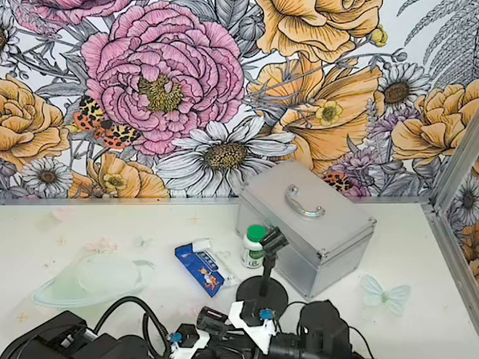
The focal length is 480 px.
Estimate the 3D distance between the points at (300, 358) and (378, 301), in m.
0.393
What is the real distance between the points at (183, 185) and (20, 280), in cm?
46.1
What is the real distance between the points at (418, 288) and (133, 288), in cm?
62.9
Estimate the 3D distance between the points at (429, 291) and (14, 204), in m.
1.031
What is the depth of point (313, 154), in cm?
117.2
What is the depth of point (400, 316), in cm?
103.3
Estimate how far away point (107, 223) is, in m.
1.209
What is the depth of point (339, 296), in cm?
107.1
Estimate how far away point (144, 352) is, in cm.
76.5
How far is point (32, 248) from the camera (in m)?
1.149
